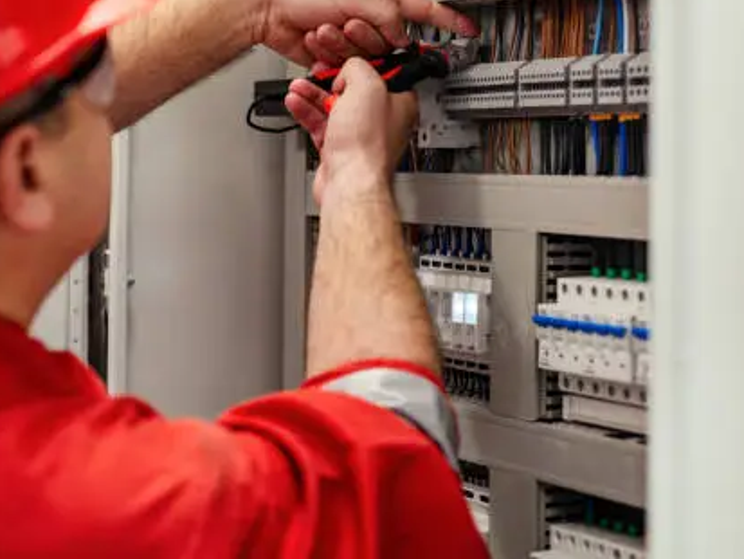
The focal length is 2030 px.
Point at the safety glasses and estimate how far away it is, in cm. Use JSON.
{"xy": [47, 100], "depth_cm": 116.0}
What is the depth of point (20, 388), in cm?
117.3
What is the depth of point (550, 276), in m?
1.457
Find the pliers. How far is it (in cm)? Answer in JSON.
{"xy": [409, 65], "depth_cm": 148.0}
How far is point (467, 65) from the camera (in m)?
1.515
